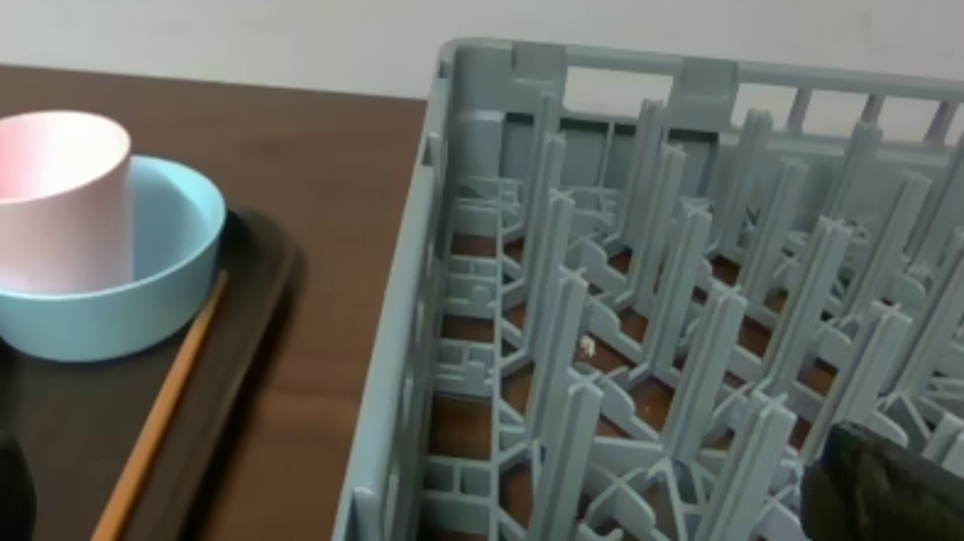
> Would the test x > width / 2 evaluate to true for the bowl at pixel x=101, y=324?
No.
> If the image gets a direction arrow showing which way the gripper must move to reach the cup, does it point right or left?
Left.
